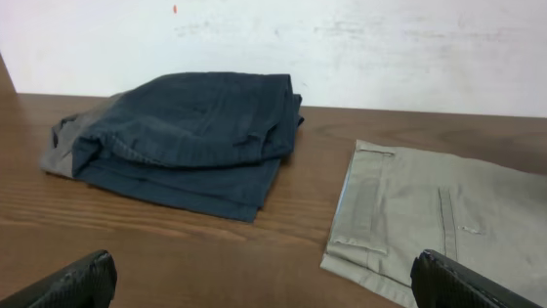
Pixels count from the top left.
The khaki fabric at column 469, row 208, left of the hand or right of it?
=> I'm going with right.
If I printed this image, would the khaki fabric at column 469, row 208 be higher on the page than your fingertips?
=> Yes.
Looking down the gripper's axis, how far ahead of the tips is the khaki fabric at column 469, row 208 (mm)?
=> Approx. 232 millimetres.
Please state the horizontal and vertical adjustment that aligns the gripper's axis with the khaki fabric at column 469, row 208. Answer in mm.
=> The gripper should go 237 millimetres to the right and 144 millimetres down.
